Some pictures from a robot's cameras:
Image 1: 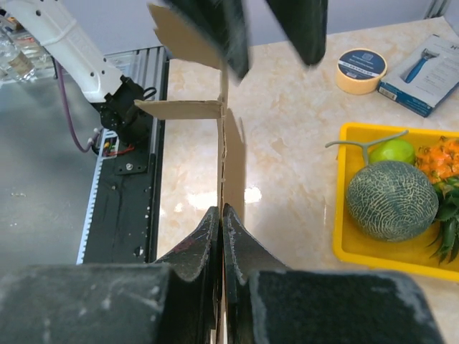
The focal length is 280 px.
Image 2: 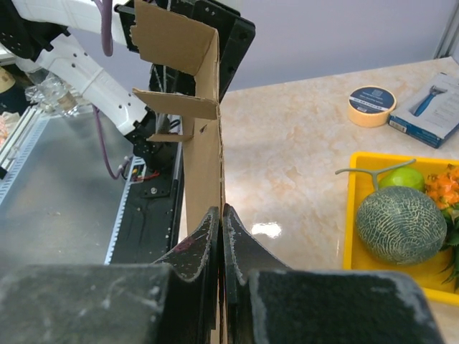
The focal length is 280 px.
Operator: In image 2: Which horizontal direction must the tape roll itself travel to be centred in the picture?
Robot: Left.
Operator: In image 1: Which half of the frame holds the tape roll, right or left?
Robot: Right.
